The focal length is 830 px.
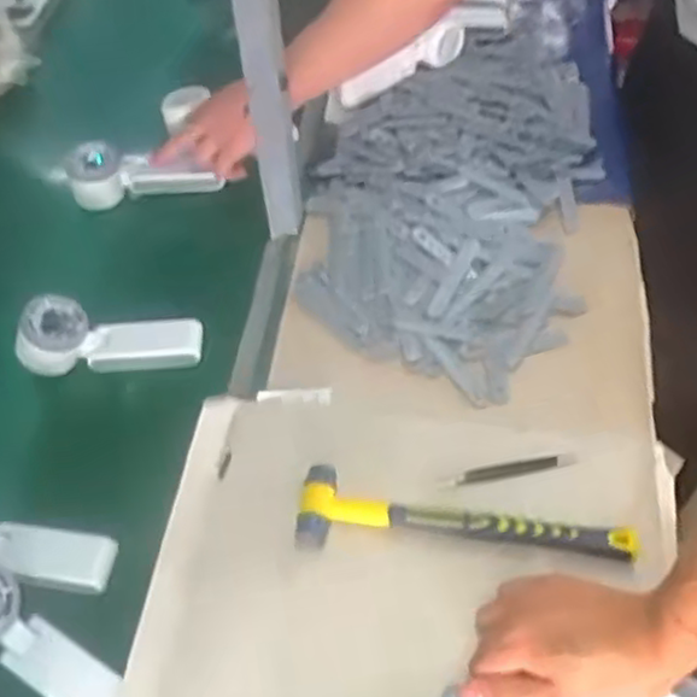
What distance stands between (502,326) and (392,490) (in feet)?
0.62

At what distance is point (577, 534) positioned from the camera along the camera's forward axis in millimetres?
607

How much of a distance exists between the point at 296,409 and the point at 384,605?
0.18m

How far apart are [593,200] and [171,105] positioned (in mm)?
463

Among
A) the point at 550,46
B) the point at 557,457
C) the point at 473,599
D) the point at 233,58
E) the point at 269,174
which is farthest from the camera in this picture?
the point at 233,58

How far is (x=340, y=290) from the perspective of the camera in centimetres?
77.2

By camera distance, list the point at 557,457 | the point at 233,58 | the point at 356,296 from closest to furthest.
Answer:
the point at 557,457 → the point at 356,296 → the point at 233,58

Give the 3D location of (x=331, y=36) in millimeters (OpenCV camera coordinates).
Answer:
(-16, -279, 742)

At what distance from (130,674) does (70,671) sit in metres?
0.04

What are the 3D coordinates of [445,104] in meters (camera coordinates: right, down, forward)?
(0.107, -0.271, 0.927)

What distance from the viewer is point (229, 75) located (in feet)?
4.35

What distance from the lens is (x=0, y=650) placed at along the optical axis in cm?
59.0

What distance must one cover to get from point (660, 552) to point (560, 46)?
0.69m

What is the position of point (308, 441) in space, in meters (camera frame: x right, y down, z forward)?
(-0.034, 0.077, 0.681)

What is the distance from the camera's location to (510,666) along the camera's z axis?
1.738 ft

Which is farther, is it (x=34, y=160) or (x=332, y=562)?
(x=34, y=160)

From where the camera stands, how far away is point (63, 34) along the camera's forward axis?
117.0cm

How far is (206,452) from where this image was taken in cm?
69.1

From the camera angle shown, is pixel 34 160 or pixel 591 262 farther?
pixel 34 160

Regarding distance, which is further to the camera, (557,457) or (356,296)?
(356,296)

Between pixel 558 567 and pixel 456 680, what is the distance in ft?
0.36

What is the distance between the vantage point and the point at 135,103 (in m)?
1.29

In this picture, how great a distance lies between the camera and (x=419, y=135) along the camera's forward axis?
2.942 ft
